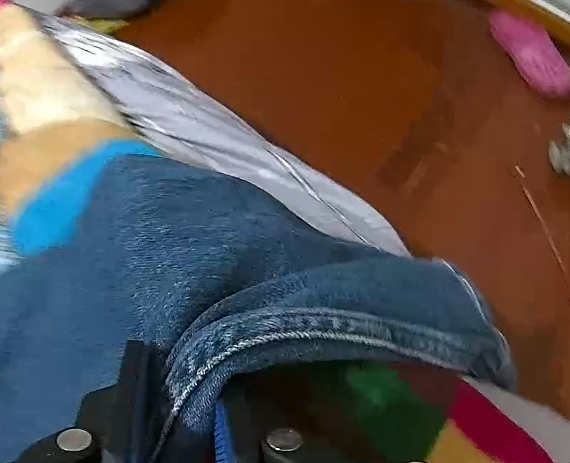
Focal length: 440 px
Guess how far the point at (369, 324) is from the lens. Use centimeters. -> 9.8 cm.
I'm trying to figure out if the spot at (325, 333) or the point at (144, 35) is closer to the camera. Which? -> The spot at (325, 333).
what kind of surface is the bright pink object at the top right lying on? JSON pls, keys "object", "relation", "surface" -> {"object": "bright pink object", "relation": "on", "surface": "reddish-brown floor"}
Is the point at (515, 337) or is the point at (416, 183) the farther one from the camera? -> The point at (416, 183).
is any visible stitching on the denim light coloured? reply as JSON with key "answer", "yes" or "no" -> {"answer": "yes"}
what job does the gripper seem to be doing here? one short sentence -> It seems to be handling or folding a denim garment.
